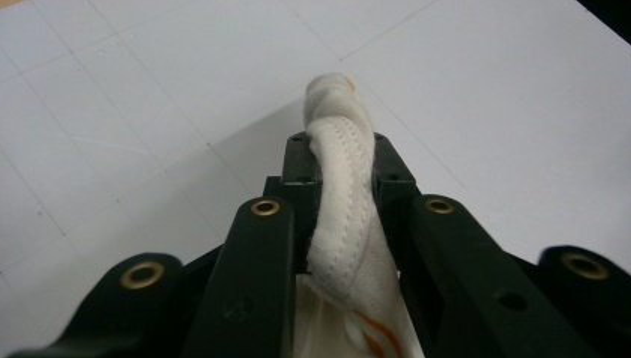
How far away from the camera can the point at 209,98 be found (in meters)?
0.216

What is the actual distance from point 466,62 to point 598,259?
25.5cm

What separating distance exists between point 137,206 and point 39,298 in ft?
0.197

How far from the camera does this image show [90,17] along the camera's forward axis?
22.0cm

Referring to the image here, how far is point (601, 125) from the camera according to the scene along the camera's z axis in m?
0.284

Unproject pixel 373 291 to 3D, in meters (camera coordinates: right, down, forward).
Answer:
(0.015, 0.029, 0.083)

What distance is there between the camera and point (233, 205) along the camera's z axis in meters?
0.195

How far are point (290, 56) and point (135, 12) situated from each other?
0.366 feet

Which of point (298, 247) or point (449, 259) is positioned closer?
point (449, 259)

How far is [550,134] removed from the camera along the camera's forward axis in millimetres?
268

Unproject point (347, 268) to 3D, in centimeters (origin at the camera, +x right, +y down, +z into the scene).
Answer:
(0.8, 2.3, 8.3)

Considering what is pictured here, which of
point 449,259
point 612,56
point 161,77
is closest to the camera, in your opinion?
point 449,259

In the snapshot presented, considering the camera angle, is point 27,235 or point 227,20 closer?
point 27,235

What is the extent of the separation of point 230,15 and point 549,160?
273mm

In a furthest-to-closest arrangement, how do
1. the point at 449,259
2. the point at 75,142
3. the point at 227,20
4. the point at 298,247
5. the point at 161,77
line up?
the point at 227,20
the point at 161,77
the point at 75,142
the point at 298,247
the point at 449,259

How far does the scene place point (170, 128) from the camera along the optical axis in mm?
203

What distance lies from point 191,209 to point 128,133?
0.062 metres

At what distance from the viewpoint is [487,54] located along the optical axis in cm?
28.6

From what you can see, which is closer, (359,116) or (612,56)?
(359,116)

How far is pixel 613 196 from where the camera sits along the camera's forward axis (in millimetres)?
258

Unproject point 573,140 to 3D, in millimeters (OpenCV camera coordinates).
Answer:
(217, -32, 271)

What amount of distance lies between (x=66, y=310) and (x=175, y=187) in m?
0.079

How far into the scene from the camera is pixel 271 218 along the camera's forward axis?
7.5 centimetres
